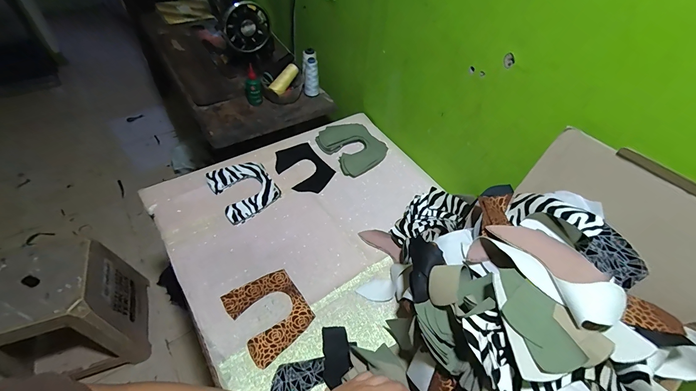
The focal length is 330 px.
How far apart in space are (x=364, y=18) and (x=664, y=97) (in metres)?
0.628

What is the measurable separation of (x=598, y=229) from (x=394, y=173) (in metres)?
0.433

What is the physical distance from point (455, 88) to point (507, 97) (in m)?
0.110

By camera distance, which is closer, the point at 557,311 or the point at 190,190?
the point at 557,311

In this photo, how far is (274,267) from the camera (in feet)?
2.140

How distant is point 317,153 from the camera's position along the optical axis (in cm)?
84.8

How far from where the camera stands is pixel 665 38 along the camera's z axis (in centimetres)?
38.3

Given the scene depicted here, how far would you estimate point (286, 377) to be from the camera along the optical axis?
0.522m

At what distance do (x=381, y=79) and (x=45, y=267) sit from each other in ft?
3.547

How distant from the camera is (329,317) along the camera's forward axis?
0.591m

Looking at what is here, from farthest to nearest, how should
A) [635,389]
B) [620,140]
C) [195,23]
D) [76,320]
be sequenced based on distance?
[195,23]
[76,320]
[620,140]
[635,389]

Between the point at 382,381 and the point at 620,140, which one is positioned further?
the point at 620,140

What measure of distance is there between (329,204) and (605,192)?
502 millimetres

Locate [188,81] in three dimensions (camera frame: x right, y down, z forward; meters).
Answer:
(-0.521, -0.374, 1.078)

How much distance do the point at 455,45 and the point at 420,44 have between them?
10.3 centimetres

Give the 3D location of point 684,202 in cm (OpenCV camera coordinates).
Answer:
(43.2, 0.9, 42.2)

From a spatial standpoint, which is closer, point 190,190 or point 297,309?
point 297,309

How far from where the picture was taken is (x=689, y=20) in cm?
36.1

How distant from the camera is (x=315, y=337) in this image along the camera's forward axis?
22.26 inches

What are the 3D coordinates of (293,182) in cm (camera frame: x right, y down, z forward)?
(-13.1, -3.2, 79.3)

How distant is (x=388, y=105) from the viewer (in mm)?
876

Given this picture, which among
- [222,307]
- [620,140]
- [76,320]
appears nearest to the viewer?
[620,140]

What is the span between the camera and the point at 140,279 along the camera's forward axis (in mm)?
1241
